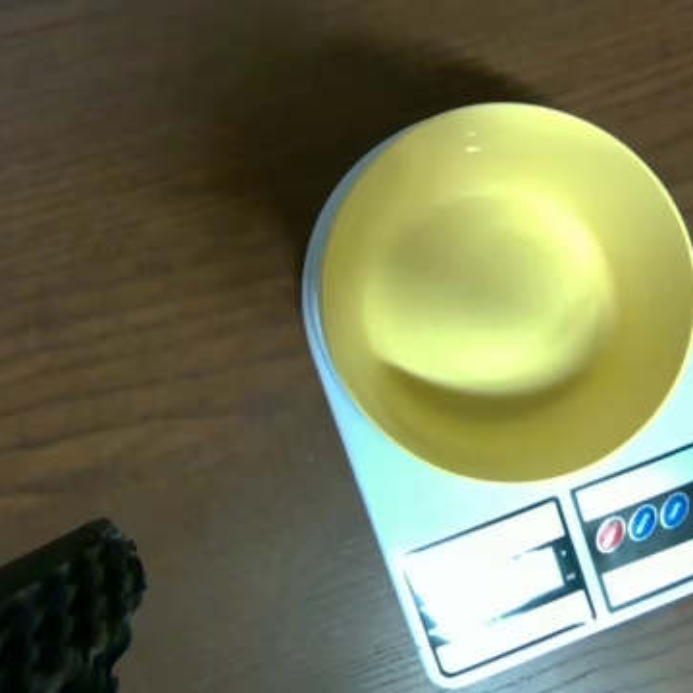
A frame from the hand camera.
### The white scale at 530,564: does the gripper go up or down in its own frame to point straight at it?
It's down in the gripper's frame.

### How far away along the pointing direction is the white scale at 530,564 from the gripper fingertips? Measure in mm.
The white scale at 530,564 is 117 mm ahead.

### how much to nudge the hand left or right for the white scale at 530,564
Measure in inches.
About 1.5 in right, I think.

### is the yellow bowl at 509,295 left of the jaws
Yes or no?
No.

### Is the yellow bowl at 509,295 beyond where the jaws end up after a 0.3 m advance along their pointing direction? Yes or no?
No.

